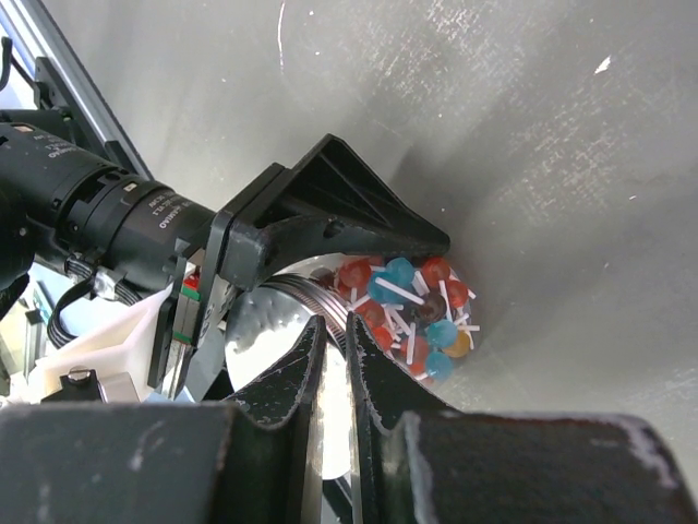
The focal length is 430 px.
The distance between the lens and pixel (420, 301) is 8.5 inches.
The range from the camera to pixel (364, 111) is 9.2 inches.
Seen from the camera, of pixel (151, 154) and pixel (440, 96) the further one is pixel (151, 154).
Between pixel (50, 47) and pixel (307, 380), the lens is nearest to pixel (307, 380).
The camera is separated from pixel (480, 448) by 1.3 inches.
